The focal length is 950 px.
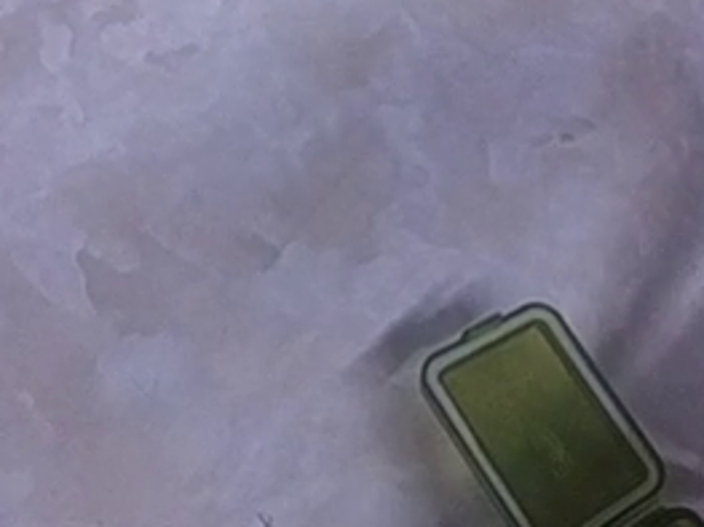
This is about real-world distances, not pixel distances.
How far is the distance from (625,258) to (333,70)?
0.252ft

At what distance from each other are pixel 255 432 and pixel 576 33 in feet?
0.416

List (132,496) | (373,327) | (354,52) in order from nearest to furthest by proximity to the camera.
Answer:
(132,496) → (373,327) → (354,52)

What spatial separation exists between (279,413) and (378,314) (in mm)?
28

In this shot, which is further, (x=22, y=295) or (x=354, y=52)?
(x=354, y=52)

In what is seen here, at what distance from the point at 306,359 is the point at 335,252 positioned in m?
0.024

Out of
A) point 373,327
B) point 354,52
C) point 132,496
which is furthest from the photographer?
point 354,52

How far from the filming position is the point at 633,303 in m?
0.191

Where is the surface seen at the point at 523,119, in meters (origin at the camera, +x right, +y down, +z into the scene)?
(0.038, -0.033, 0.210)

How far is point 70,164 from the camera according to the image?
0.626 feet

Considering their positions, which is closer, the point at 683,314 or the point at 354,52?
the point at 683,314

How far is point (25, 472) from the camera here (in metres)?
0.160

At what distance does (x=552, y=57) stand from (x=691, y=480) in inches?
4.15

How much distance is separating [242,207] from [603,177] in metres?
0.080

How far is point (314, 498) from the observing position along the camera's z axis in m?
0.164

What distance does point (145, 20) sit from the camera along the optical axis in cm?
21.1

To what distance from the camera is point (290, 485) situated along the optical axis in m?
0.165

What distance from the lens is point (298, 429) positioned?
0.558 ft

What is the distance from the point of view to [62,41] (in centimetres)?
20.5

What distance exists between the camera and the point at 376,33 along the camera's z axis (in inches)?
8.53

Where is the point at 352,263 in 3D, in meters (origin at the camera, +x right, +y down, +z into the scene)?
(0.000, 0.000, 0.187)

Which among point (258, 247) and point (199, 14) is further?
point (199, 14)

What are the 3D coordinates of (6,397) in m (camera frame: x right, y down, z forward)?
(-0.064, 0.024, 0.166)
